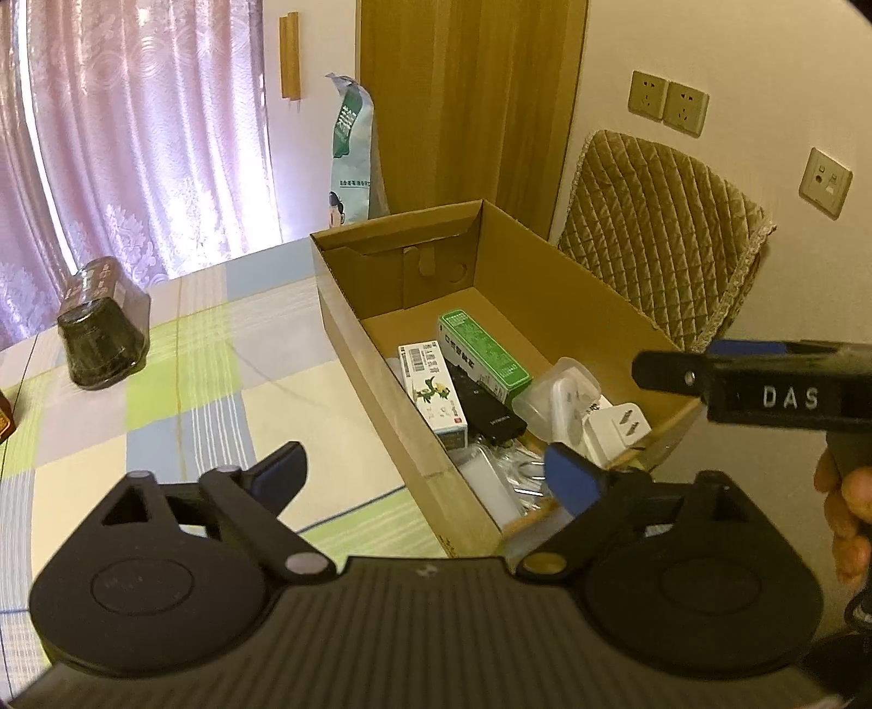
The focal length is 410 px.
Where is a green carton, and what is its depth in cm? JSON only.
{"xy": [483, 355], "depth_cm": 37.3}
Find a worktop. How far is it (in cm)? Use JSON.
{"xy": [180, 382], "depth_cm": 39.8}
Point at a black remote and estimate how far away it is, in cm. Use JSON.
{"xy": [485, 409], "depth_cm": 34.5}
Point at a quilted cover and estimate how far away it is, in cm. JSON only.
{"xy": [660, 240], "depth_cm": 63.6}
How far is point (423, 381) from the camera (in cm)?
33.8
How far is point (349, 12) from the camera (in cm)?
45.7
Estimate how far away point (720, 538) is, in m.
0.06
